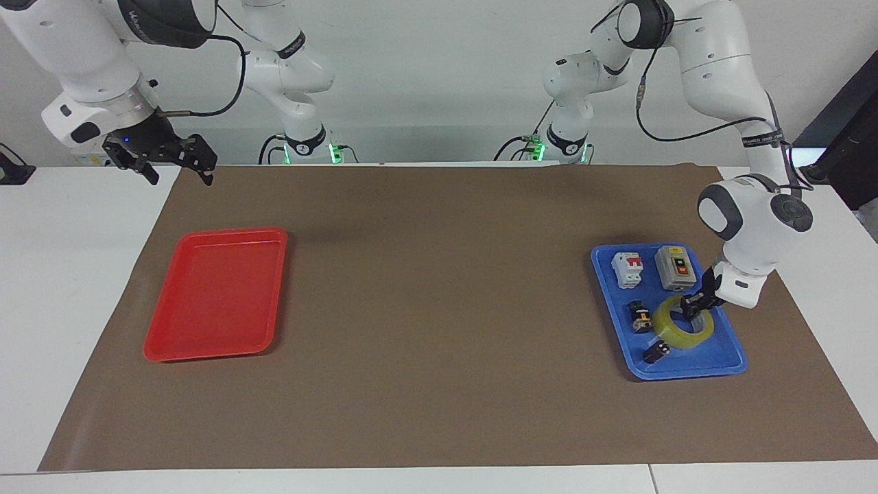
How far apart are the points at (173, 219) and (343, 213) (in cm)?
44.4
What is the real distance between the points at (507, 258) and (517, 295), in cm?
10.9
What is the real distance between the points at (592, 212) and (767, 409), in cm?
57.4
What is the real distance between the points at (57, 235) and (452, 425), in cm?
109.5
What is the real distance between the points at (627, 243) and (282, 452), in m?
0.925
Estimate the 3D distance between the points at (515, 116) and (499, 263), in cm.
104.5
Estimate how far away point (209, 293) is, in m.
0.982
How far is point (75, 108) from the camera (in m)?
0.529
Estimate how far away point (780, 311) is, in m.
0.991
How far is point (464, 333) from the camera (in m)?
0.938
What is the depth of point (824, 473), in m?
0.794
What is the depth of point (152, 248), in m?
1.054
